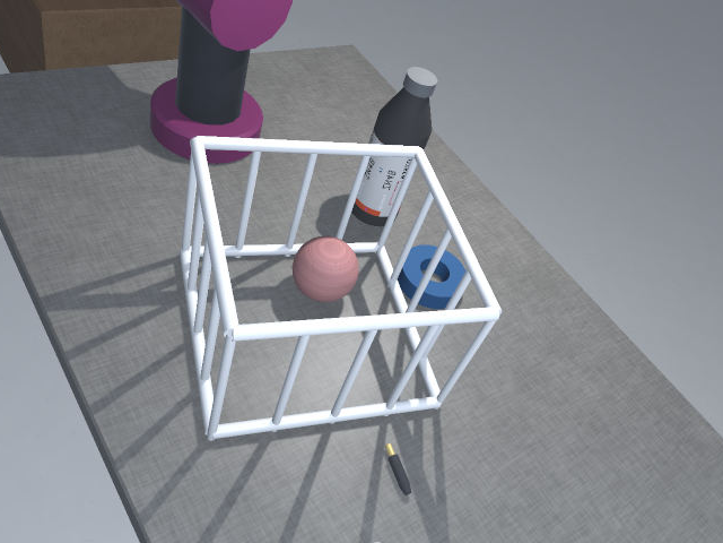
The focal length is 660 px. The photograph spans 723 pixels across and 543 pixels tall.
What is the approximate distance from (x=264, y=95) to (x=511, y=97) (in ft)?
6.102

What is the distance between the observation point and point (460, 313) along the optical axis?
0.470 metres

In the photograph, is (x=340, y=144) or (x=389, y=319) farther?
(x=340, y=144)

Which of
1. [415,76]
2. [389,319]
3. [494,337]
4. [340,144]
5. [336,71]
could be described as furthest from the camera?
[336,71]

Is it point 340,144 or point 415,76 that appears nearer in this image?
point 340,144

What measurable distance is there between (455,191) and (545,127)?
1.769m

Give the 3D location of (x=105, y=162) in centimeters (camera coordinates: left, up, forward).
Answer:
(25.5, 10.9, 67.6)

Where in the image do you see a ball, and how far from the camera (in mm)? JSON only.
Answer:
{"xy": [325, 268], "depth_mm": 584}

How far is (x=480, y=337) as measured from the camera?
0.504 meters

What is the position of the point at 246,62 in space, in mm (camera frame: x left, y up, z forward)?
(115, 211, 676)

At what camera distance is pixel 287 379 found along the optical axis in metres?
0.474

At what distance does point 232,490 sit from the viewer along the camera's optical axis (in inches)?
19.23

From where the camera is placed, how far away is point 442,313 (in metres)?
0.466

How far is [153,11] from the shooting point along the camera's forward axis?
5.016 ft

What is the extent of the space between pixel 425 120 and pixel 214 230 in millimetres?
262

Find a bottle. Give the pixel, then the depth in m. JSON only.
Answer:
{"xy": [399, 129], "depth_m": 0.630}

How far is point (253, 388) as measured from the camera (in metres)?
0.549

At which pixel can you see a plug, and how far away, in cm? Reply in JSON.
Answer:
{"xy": [398, 471], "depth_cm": 52.2}

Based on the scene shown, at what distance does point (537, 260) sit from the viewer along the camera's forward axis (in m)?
0.751

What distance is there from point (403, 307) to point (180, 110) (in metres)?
0.314
